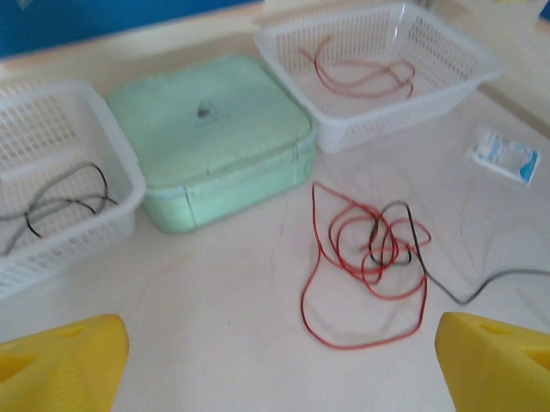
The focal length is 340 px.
### how far ahead of the gripper tips is the green box near (206, 129) along its axis
Round it.
The remaining forward travel before the fingers are even with the green box near (206, 129) is 15 inches.

### lateral delta fingertips to the green box near (206, 129)
Round it.
The side-to-side move that centers the gripper on the green box near (206, 129) is 4 inches to the left.

